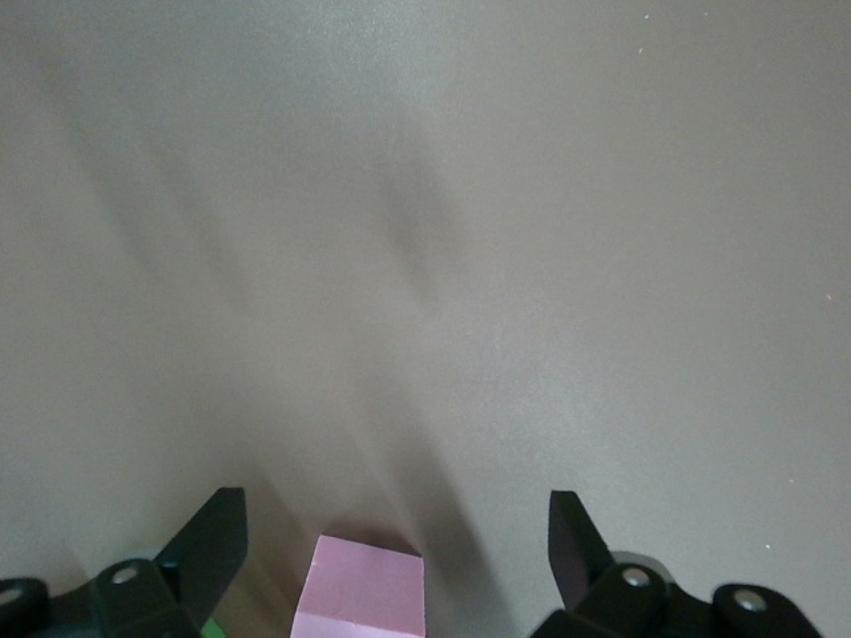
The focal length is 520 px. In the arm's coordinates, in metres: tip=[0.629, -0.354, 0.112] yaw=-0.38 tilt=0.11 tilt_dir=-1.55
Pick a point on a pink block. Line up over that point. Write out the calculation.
Pink block: pixel (364, 592)
Going straight down, the gripper lands at: (401, 400)
Gap right in the image: about -0.021 m
Gap up in the image: about -0.089 m
Image right, in the arm's axes = (cos(yaw), sin(yaw)) = (cos(-0.38), sin(-0.38)) = (0.929, -0.371)
Image up, in the arm's axes = (-sin(yaw), cos(yaw)) = (0.371, 0.929)
Move = gap right * image right + gap up * image up = -0.021 * (0.929, -0.371) + (-0.089) * (0.371, 0.929) = (-0.053, -0.075) m
New position = tip + move = (0.629, -0.354) + (-0.053, -0.075) = (0.576, -0.429) m
Distance to move = sqrt((-0.053)^2 + (-0.075)^2) = 0.092 m
Lined up to begin with (within 0.02 m)? 0.092 >= 0.02, so no
